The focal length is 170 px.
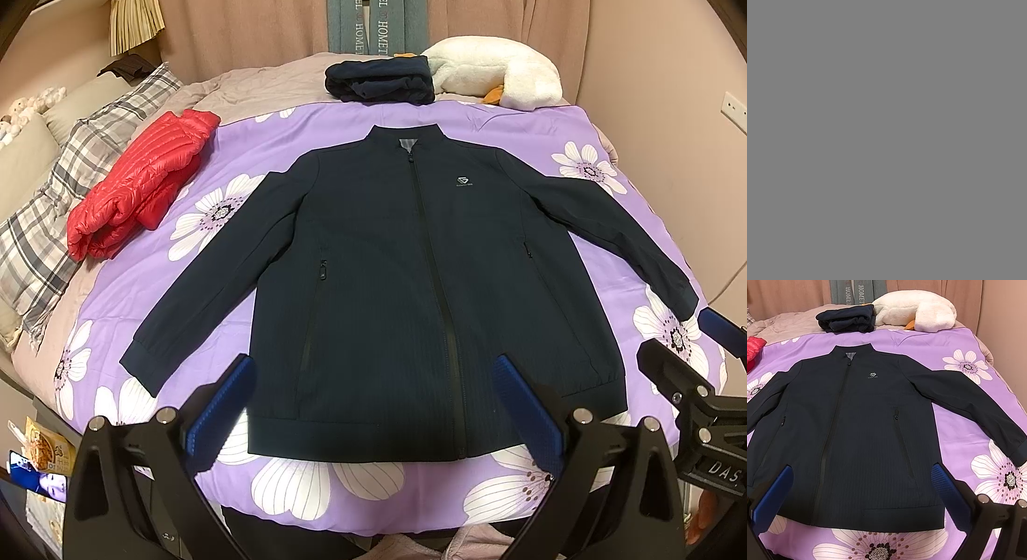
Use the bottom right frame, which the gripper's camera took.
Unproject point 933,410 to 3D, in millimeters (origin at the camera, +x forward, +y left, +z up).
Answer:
(443, -128, 24)

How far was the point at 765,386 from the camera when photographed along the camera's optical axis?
50.3 centimetres

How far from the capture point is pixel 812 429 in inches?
14.85

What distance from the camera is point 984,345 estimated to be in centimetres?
71.9

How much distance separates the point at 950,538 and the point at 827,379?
1.865ft

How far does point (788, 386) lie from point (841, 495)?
0.431m

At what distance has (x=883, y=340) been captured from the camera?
72.9 centimetres

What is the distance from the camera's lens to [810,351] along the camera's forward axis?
0.706m

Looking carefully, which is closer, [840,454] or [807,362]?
[840,454]

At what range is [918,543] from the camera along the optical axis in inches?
9.18

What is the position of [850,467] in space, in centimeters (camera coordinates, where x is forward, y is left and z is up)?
(32.3, 7.3, -9.7)

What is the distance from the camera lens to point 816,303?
1.126 meters

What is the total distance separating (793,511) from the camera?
0.252 metres

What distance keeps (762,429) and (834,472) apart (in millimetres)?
265

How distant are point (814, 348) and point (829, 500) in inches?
28.22

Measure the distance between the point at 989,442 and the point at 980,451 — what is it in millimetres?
50

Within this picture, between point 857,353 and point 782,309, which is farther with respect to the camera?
point 782,309

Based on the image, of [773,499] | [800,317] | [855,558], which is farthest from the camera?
[800,317]

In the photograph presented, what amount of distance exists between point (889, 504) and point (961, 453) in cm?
20.8

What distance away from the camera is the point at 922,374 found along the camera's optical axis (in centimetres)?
52.6

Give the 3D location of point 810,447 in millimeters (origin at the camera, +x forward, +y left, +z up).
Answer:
(344, 174, -64)

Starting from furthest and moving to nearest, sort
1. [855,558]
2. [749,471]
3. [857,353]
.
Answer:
[857,353]
[749,471]
[855,558]
